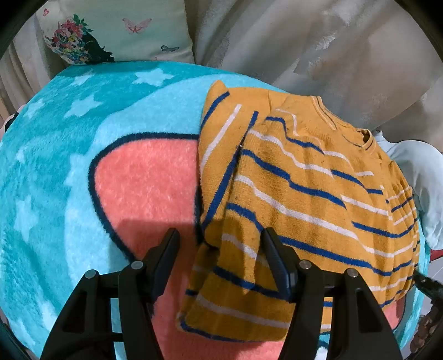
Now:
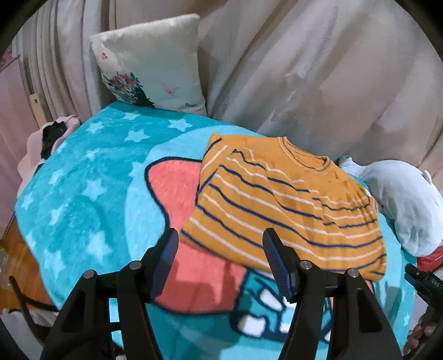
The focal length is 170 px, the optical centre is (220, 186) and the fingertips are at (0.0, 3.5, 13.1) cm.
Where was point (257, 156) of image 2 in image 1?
[298, 126]
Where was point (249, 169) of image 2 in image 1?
[298, 156]
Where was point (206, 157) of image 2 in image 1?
[208, 127]
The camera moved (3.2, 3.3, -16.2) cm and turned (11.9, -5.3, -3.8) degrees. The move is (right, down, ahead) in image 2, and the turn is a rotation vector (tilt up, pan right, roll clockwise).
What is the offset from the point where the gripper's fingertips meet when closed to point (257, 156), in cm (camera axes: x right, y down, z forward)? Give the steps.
Match in image 1: (298, 126)
Lens distortion: too large to triangulate
Depth by eye ≈ 32.9 cm
Right of the camera ≈ 7.3 cm
Down from the camera ≈ -6.0 cm
From the fingertips = (right, down, depth) − fingertips = (7.3, -6.0, 32.9) − (0.0, 3.5, 13.1) = (7.3, -9.5, 19.8) cm
Between the fingers? no
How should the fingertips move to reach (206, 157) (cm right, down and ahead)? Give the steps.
Match in image 1: (208, 127)
Lens distortion: small
With the camera's turn undone = (208, 127) rotated by (-11.9, 5.3, 3.8) degrees = (227, 164)
Parallax in x = 227 − 206 = 21 px
Pixels from centre = 227 − 220 = 7 px
Depth = (focal length × move right − pixels from centre × move ahead) ÷ parallax = (170 × 3.2 − 7 × (-16.2)) ÷ 21 = (544 − (-113.4)) ÷ 21 = 657.4 ÷ 21 = 31.3 cm
Right of the camera = (x − centre x) × depth ÷ focal length = (206 − 220) × 31.3 ÷ 170 = -2.6 cm
Down from the camera = (y − centre y) × depth ÷ focal length = (157 − 186) × 31.3 ÷ 170 = -5.3 cm
From the fingertips = (right, down, depth) − fingertips = (-2.6, -5.3, 31.3) − (0.0, 3.5, 13.1) = (-2.6, -8.8, 18.2) cm
Between the fingers? no
